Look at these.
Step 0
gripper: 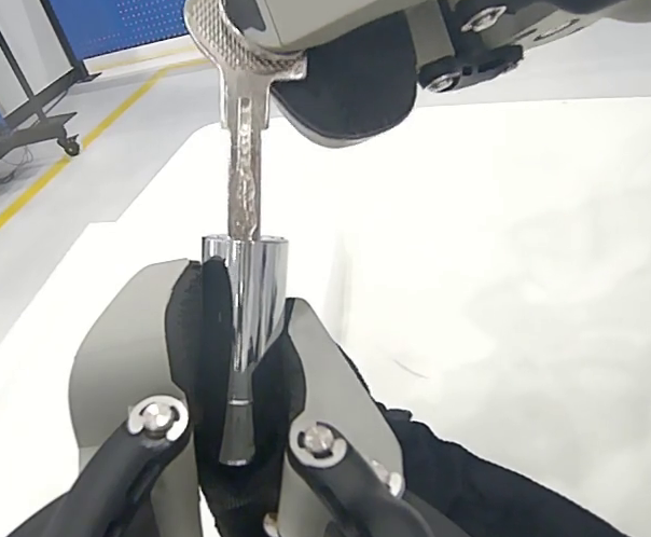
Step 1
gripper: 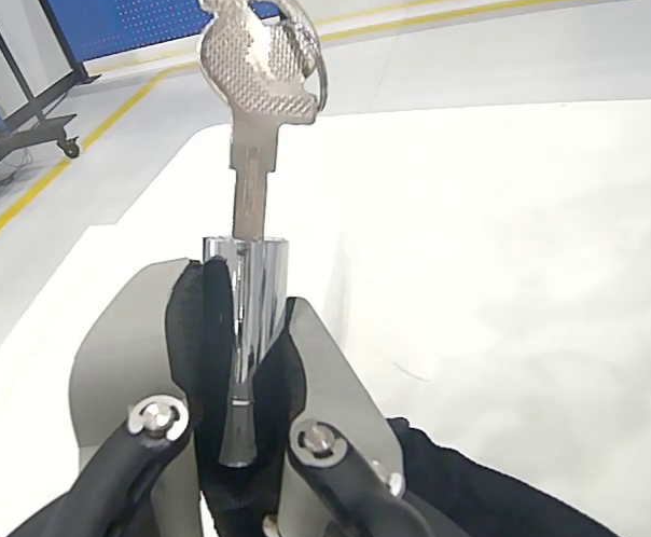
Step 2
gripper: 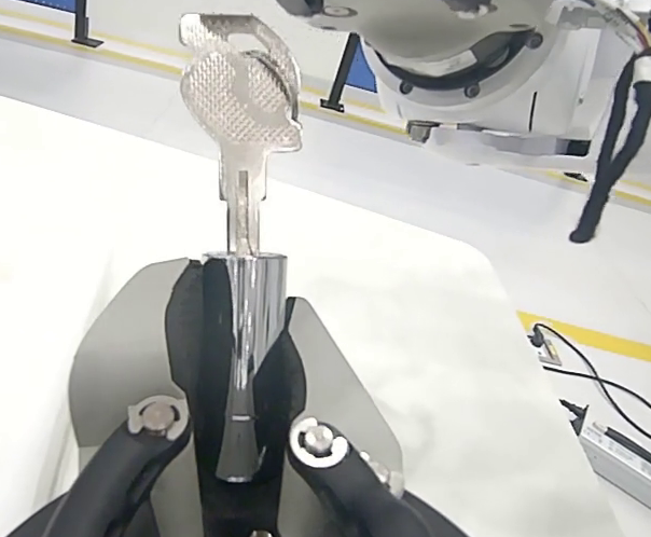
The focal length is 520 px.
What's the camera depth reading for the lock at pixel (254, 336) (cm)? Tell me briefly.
Close to 11.1cm.
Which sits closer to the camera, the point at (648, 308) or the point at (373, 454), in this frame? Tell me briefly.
The point at (373, 454), it seems.
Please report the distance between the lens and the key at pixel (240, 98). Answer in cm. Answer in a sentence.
I'd say 10.6cm.
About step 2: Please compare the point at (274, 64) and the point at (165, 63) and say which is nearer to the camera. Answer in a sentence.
I'd say the point at (274, 64).
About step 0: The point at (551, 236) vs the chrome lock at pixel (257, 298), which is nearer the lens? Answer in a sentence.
The chrome lock at pixel (257, 298) is nearer.
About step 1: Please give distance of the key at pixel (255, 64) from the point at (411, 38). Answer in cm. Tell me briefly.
roughly 278.6cm
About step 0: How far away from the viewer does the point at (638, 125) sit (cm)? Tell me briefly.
Roughly 47.6cm from the viewpoint.
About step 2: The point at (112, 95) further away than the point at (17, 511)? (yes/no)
Yes.
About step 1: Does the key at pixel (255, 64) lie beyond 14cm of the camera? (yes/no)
No.
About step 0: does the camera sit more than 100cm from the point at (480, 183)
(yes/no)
No.
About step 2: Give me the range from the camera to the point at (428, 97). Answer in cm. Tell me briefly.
Roughly 22.2cm from the viewpoint.
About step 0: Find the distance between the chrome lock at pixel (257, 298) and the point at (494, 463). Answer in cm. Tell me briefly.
Estimated: 17.8cm.
